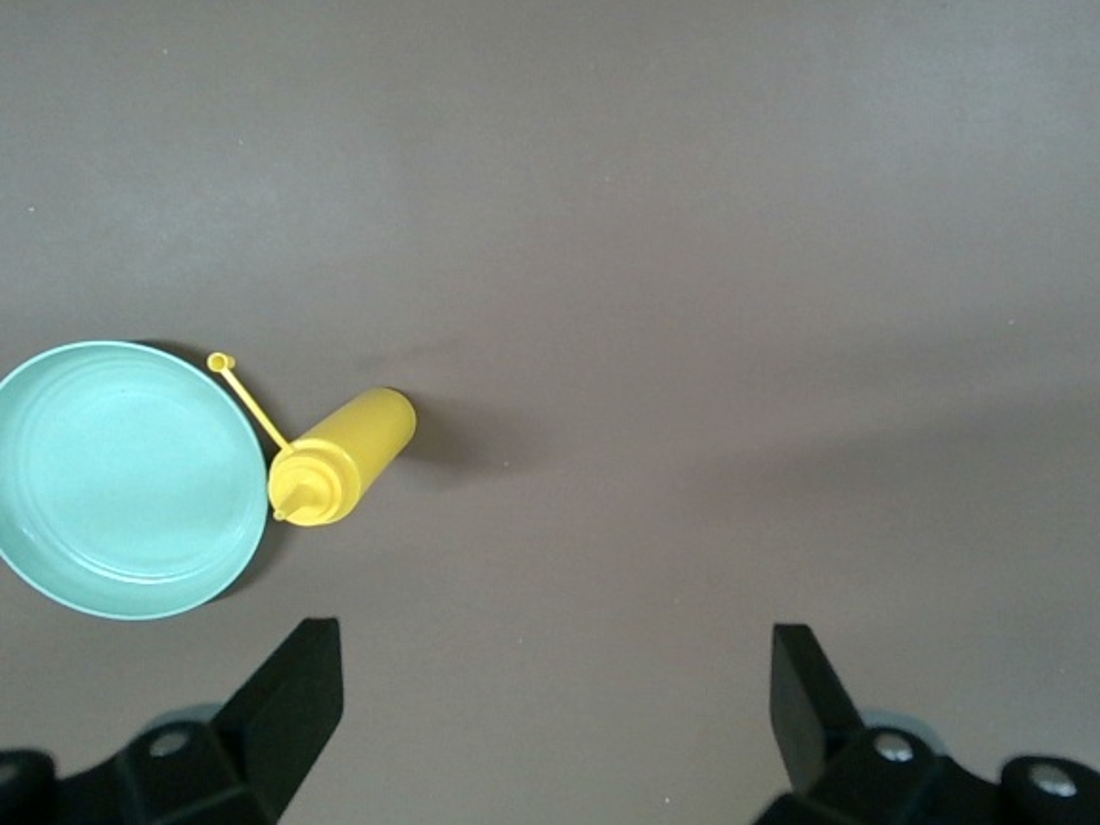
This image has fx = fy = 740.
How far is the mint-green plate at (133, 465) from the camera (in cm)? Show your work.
Actual size: about 19.6 cm
Edges: (133, 344), (133, 619)
Apparent size = 619 - 344 = 275 px
Depth = focal length * actual size / apparent size = 740 * 19.6 / 275 = 52.7 cm
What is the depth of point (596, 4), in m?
0.47
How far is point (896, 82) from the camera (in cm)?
48.8
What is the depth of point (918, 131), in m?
0.49
